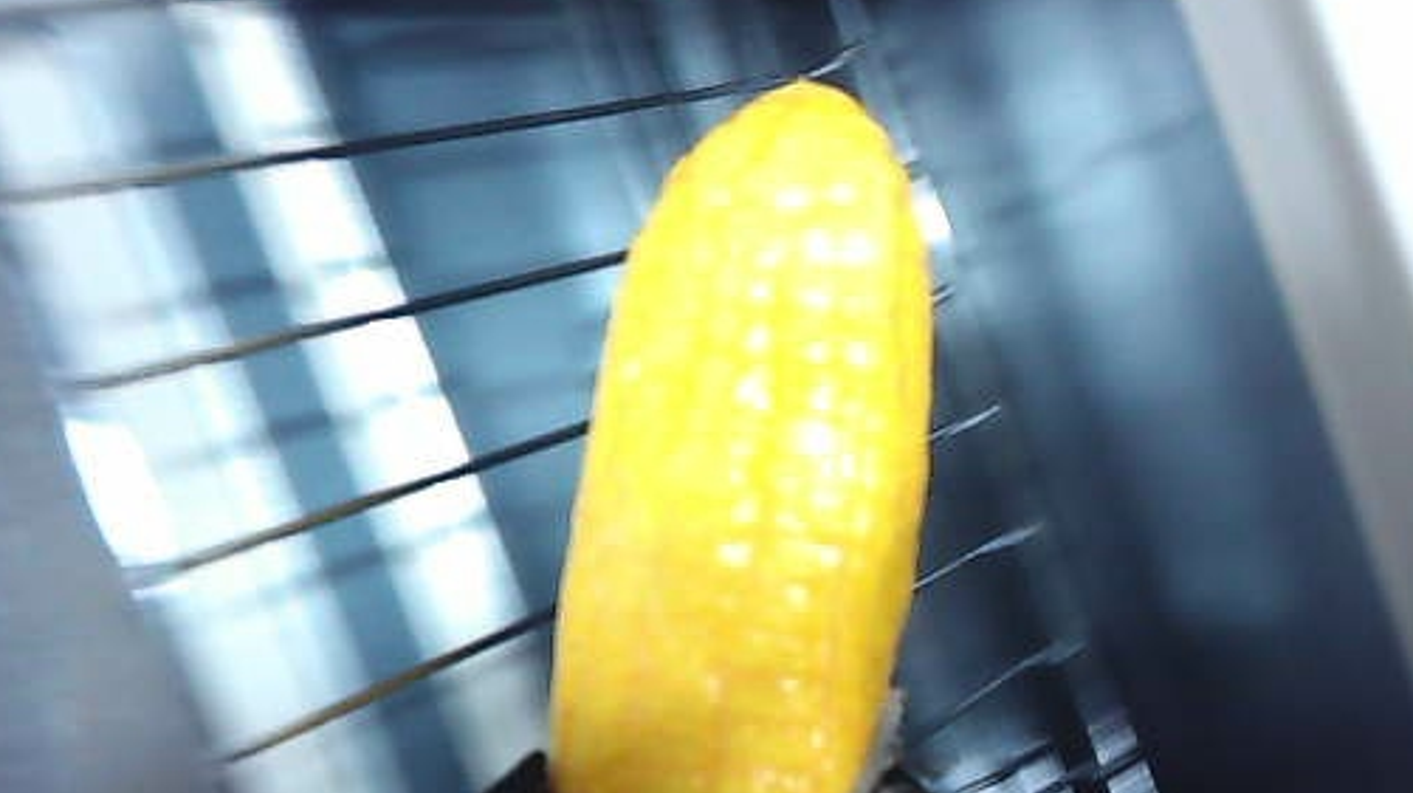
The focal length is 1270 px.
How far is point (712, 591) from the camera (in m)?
0.112
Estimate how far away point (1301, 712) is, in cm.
25.9
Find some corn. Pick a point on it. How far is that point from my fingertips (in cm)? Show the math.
Where the fingertips would meet: pixel (706, 786), depth ≈ 13.4 cm
Corn: pixel (757, 461), depth ≈ 11.3 cm
Ahead = object depth - fingertip depth = 11.3 - 13.4 = -2.1 cm
Right of the fingertips ≈ 0.5 cm
Down from the fingertips ≈ -3.3 cm
Distance = sqrt(ahead^2 + right^2 + down^2) = sqrt((-2.1)^2 + 0.5^2 + (-3.3)^2) = 3.9 cm
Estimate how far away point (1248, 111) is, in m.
0.179
